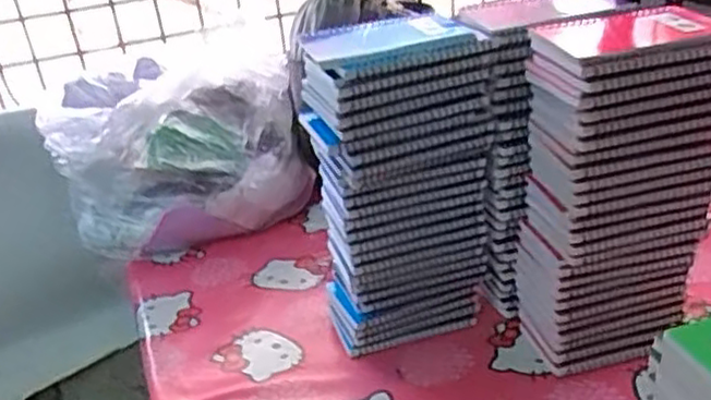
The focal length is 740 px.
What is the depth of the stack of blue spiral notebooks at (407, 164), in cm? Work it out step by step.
Edges: (388, 17), (399, 345)
Physical span ≈ 30.0 cm
Span in pixels = √((399 − 388)² + (345 − 17)²) = 328 px
Depth = focal length × physical span ÷ span in pixels = 740 × 30.0 ÷ 328 = 67.7 cm
